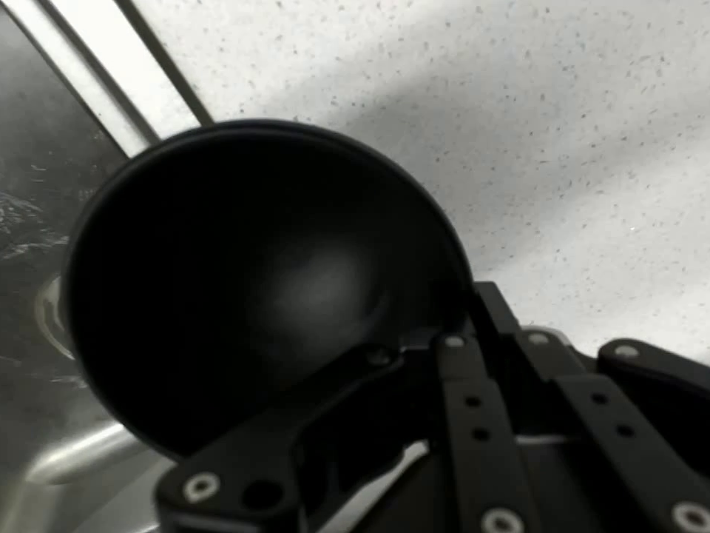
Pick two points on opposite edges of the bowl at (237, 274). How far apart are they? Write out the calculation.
Physical span ≈ 11.4 cm
Opposite edges: (72, 348), (415, 181)
Span in the image = sqrt((415 - 72)^2 + (348 - 181)^2) = 381 px
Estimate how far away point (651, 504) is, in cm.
7.1
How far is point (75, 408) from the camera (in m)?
0.53
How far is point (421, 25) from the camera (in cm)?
26.3
